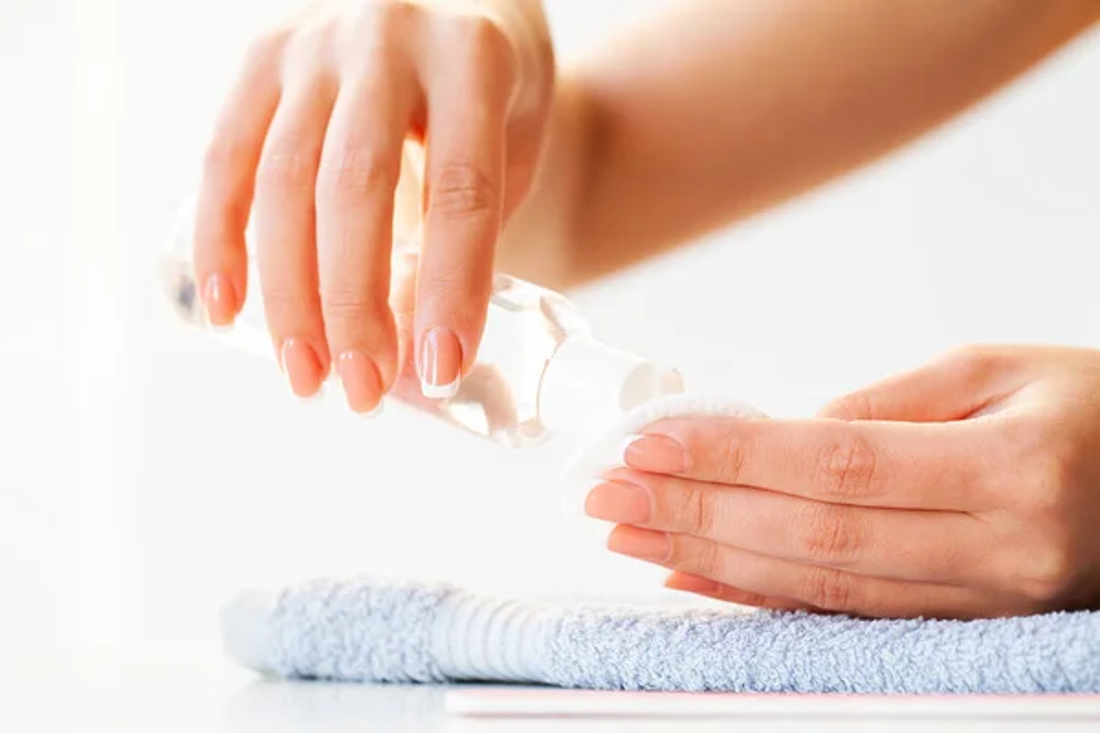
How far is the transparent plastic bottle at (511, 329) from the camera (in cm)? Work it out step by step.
Opposite edges: (183, 207), (676, 391)
True size ≈ 14.0 cm
Apparent size = √((676 − 183)² + (391 − 207)²) = 526 px
Focal length ≈ 3180 px
Distance = focal length × true size / apparent size = 3180 × 14.0 / 526 = 84.6 cm
